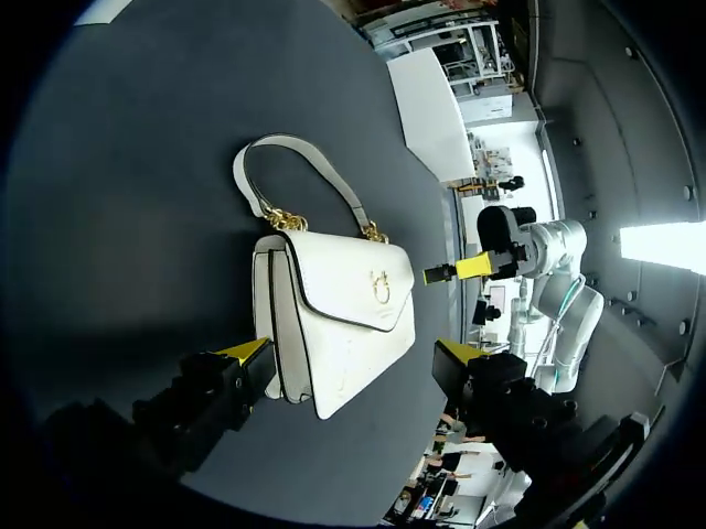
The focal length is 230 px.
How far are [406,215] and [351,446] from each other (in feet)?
1.407

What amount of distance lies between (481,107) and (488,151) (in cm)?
143.9

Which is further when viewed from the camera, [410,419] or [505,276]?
[410,419]

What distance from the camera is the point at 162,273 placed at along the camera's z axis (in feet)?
0.367

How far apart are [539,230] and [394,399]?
1.318 ft

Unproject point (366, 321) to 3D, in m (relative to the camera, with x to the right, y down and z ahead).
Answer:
(0.012, 0.051, 0.199)

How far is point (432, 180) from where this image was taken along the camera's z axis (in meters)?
0.720

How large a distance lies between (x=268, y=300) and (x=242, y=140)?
0.445 feet

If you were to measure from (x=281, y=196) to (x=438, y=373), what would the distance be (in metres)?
0.187

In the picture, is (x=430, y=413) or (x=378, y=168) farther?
(x=430, y=413)

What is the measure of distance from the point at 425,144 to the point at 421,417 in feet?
2.333

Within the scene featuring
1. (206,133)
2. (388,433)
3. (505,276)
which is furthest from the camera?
(388,433)

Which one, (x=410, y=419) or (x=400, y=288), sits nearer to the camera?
(x=400, y=288)

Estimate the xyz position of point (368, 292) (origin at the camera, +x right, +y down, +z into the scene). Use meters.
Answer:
(0.015, 0.027, 0.211)

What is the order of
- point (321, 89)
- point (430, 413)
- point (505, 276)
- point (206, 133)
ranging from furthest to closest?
point (430, 413) → point (505, 276) → point (321, 89) → point (206, 133)

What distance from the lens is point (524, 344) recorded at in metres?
1.552

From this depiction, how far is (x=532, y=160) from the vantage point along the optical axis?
3.878 meters

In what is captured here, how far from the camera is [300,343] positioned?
0.147m

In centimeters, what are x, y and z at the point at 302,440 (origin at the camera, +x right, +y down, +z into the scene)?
(-5.3, 18.9, 19.1)

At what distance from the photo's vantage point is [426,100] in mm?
466

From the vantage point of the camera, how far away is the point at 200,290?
0.135m

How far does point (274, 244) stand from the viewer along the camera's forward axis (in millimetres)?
159

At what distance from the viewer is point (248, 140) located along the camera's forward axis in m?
0.169
